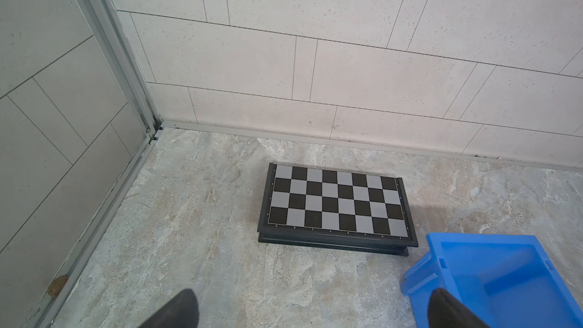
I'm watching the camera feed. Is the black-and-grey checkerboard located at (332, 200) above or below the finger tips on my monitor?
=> Above.
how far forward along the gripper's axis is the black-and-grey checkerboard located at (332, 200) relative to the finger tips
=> 0.260 m forward.
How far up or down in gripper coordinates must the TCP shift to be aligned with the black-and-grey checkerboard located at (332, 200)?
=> 0.153 m down.
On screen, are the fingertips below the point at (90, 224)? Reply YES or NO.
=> YES.
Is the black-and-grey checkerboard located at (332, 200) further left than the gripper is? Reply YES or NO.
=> NO
